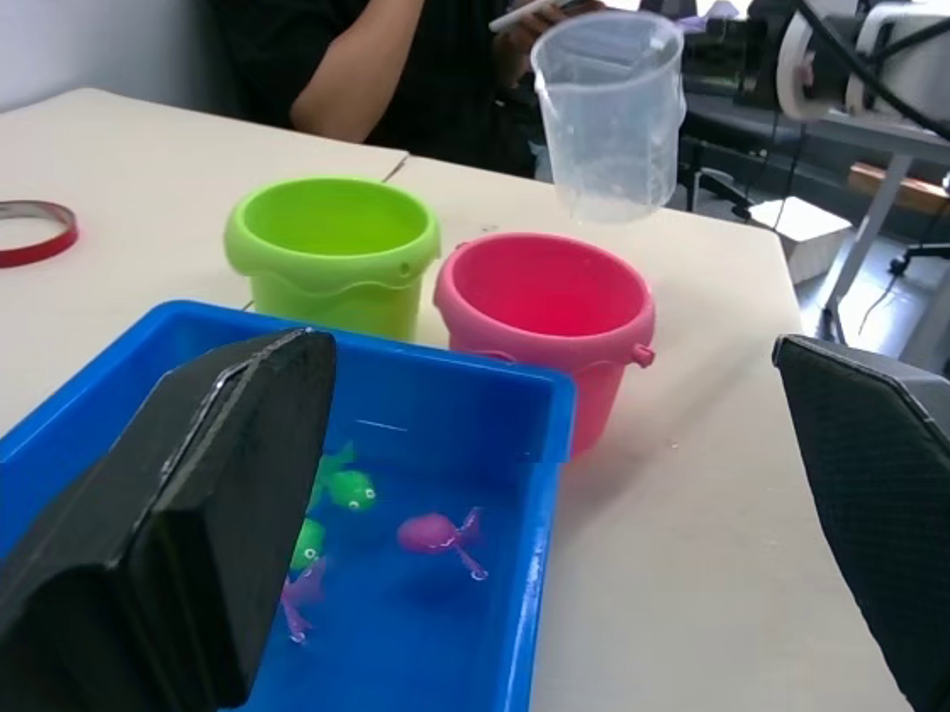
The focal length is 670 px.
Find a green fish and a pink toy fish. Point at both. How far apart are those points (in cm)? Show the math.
Green fish: at (314, 546), depth ≈ 27.5 cm
Pink toy fish: at (299, 592), depth ≈ 25.9 cm
Offset in the image plane ≈ 1.2 cm
Depth offset = 27.5 − 25.9 = 1.6 cm
Total distance = √(offset in the image plane² + depth offset²) = √(1.2² + 1.6²) = 2.0 cm
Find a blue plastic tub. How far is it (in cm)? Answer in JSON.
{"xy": [453, 645], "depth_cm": 25.4}
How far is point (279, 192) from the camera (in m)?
0.391
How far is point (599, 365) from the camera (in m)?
0.321
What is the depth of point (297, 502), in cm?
8.1
